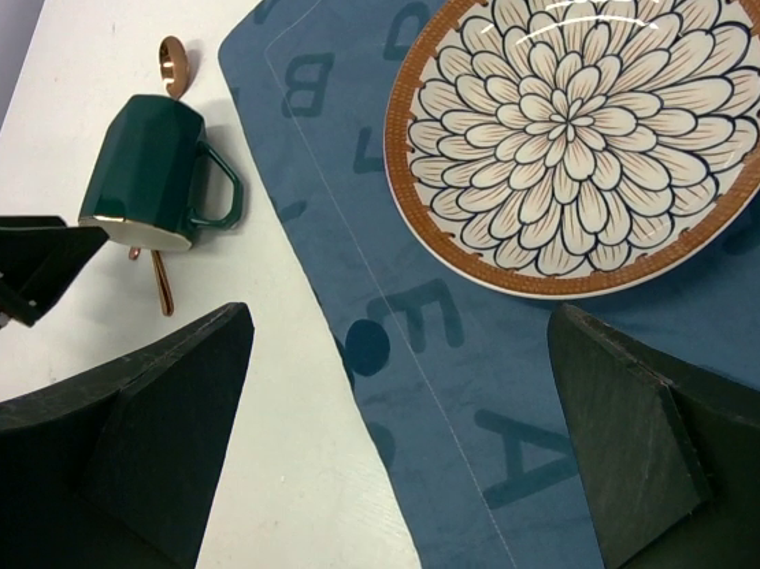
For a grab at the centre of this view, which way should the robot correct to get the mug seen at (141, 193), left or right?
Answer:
left
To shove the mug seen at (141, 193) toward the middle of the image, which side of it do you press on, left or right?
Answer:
left
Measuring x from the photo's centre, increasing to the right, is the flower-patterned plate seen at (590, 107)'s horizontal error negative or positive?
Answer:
positive
